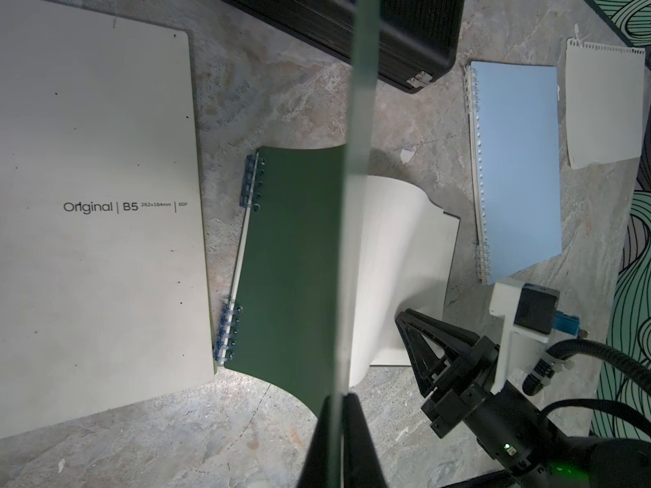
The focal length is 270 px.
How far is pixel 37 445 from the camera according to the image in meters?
0.209

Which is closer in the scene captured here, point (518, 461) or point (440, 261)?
point (518, 461)

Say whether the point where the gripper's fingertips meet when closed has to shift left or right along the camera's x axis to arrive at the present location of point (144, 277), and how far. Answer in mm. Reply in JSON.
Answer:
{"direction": "left", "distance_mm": 147}

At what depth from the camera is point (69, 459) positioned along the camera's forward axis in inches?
8.50

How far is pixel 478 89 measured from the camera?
13.12 inches

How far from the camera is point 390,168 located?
298 millimetres

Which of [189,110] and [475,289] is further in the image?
[475,289]

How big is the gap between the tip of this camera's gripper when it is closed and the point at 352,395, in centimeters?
0.6

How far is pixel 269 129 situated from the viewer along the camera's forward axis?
0.250m

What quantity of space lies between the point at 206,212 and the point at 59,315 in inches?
4.75

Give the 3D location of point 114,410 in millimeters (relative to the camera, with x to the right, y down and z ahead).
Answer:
(-165, 123, 223)

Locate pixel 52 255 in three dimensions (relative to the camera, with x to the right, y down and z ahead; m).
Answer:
(-0.191, 0.008, 0.203)

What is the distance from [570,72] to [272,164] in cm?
48.1

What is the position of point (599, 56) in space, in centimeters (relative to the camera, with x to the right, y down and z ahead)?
(44.7, -28.5, 42.2)

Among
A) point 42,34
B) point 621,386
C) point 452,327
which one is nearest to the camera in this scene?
point 42,34

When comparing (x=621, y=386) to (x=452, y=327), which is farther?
(x=621, y=386)

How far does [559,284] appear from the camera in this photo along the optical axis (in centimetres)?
42.9

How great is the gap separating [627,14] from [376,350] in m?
0.679

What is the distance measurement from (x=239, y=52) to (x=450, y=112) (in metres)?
0.238

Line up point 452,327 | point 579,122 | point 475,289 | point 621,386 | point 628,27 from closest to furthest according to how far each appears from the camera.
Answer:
point 452,327
point 475,289
point 579,122
point 628,27
point 621,386

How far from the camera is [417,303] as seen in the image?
1.064 ft

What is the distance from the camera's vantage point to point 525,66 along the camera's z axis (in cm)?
36.0

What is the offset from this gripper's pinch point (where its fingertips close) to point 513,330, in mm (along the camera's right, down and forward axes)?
(152, 16, 125)

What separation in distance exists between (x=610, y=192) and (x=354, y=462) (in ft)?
2.182

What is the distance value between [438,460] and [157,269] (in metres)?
0.407

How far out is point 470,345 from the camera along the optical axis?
270mm

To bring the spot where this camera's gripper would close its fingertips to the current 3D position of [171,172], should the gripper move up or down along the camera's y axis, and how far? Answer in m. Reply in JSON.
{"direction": "up", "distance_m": 0.105}
